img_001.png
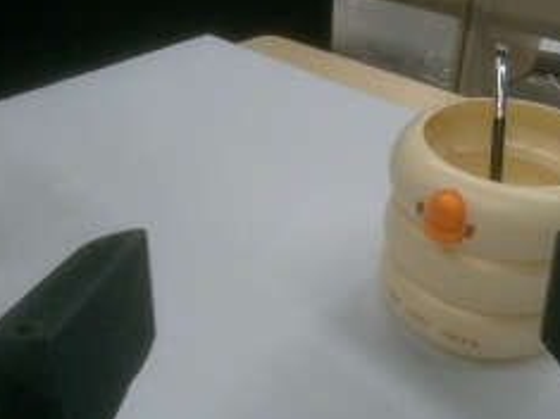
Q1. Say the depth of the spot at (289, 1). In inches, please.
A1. 51.8 in

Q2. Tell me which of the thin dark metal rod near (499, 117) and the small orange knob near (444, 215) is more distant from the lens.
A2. the thin dark metal rod

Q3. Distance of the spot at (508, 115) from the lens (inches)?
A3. 10.2 in

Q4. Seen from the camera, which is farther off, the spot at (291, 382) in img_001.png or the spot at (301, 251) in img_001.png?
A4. the spot at (301, 251) in img_001.png

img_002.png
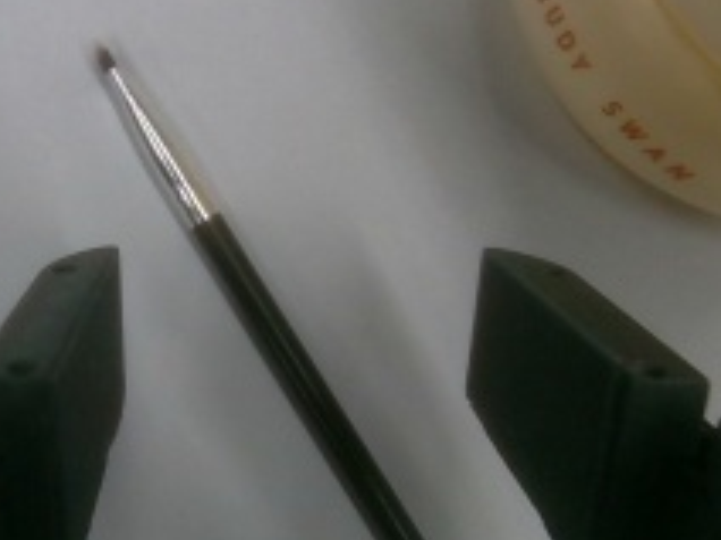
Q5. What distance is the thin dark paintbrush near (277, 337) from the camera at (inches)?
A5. 5.1 in

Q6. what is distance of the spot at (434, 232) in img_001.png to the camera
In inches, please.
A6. 8.1 in

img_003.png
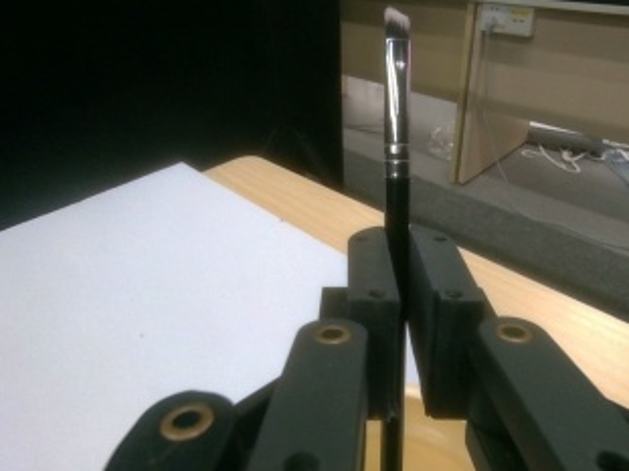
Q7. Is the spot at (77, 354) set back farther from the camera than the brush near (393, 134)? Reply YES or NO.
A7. YES

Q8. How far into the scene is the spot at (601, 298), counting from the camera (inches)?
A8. 49.5 in

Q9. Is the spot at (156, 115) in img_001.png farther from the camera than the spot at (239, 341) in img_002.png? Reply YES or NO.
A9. YES

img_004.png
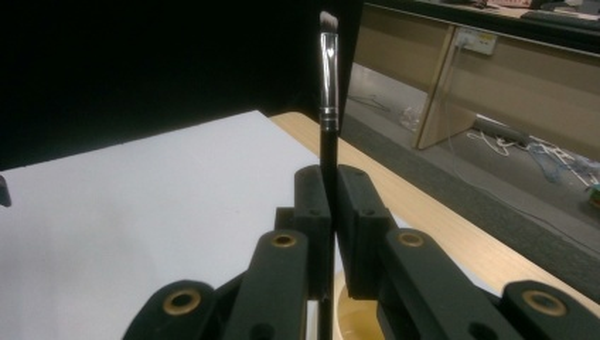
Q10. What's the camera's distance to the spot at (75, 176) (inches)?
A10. 16.5 in

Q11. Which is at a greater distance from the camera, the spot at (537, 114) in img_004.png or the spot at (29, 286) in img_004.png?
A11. the spot at (537, 114) in img_004.png

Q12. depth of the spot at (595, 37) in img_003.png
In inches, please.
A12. 47.4 in

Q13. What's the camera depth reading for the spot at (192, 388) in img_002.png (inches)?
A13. 5.0 in

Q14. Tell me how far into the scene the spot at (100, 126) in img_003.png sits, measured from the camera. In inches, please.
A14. 33.6 in

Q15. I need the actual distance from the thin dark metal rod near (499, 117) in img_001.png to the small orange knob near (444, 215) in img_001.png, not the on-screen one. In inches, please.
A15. 3.1 in

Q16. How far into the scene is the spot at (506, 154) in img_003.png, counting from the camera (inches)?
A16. 77.1 in

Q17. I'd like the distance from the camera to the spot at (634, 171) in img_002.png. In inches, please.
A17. 5.3 in

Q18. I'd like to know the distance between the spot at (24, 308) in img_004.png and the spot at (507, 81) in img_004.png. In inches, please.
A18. 66.0 in

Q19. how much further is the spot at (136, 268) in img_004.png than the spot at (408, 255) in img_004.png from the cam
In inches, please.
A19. 9.7 in

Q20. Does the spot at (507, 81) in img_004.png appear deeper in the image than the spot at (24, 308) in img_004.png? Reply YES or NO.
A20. YES

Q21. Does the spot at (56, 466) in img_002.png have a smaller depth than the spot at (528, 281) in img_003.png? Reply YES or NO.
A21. YES

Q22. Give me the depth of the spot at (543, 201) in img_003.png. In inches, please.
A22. 65.4 in

